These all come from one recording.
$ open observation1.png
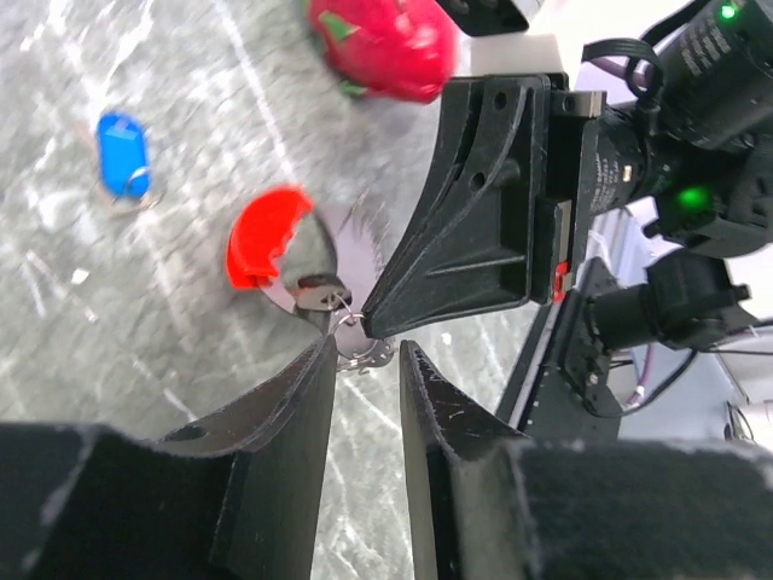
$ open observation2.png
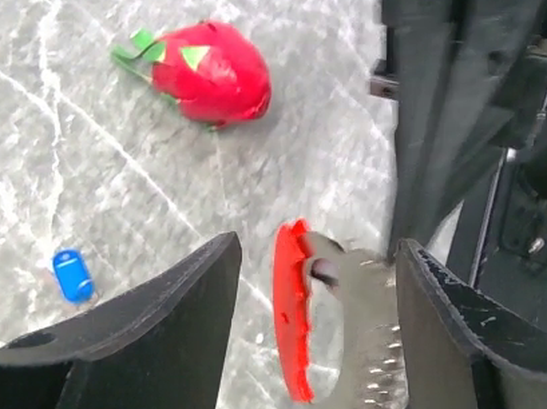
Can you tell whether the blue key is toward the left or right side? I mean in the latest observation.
Left.
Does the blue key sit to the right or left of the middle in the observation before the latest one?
Left.
